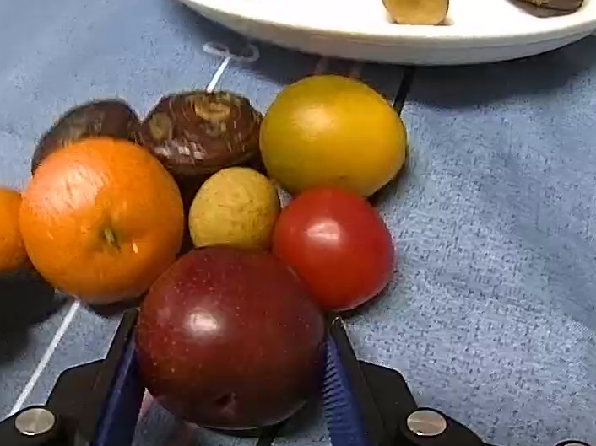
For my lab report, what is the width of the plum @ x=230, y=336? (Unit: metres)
That'd be about 0.04 m.

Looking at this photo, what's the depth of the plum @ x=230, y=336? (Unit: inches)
Somewhere near 4 in.

